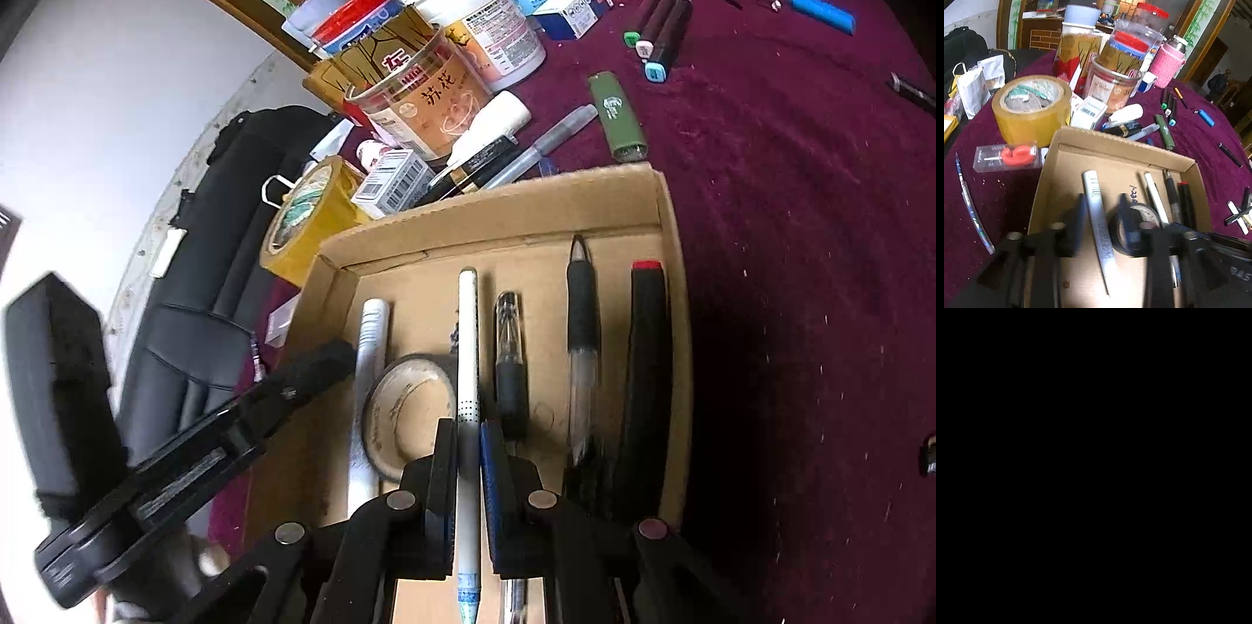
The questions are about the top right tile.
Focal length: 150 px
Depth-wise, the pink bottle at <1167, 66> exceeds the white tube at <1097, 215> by 7.7 inches.
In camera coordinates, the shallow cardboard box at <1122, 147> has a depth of 6.7 inches.
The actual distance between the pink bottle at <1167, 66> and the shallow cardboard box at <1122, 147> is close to 13.3 inches.
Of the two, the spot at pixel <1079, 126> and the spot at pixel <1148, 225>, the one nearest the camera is the spot at pixel <1148, 225>.
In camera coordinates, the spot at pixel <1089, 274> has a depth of 4.1 inches.
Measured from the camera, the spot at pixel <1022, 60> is 29.6 inches away.
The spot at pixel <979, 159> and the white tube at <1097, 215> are 6.0 inches apart.
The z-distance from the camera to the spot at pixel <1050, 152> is 5.4 inches.
